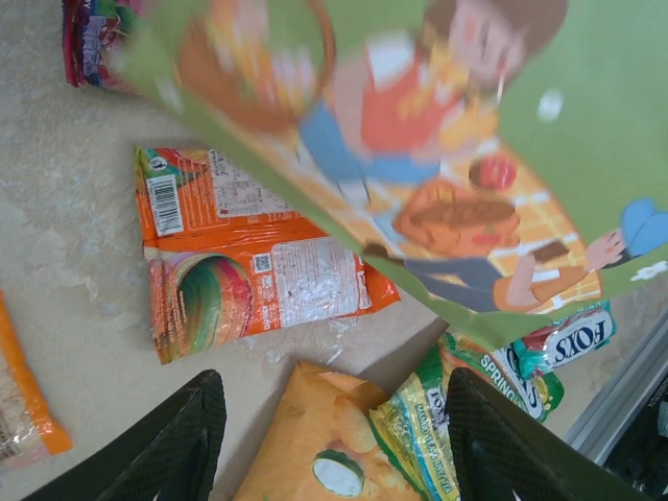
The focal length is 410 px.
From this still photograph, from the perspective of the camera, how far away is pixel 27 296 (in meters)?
0.238

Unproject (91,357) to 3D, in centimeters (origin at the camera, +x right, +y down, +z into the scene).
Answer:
(-14.6, 6.7, 24.7)

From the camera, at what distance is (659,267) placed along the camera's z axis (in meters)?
0.155

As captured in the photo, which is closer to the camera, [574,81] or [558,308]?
[574,81]

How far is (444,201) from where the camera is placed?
5.28 inches

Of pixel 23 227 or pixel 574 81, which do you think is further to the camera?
pixel 23 227

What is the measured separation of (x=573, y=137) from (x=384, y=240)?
0.225ft

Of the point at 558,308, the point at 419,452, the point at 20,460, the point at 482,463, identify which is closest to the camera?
the point at 482,463

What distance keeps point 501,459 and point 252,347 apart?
0.233 metres

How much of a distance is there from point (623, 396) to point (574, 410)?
74mm

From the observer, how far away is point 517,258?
14.8 cm

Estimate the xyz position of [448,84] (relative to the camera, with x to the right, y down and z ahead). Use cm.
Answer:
(3.2, -4.4, 10.8)

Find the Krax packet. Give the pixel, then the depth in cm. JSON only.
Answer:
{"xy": [325, 450], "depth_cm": 26.8}

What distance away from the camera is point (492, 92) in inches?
4.23

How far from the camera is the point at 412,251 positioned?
153 millimetres

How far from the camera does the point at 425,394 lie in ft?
0.964

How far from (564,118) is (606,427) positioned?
0.425 m

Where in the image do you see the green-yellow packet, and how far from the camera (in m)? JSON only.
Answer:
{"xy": [426, 420], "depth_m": 0.290}

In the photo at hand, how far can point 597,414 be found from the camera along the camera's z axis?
40.1 centimetres
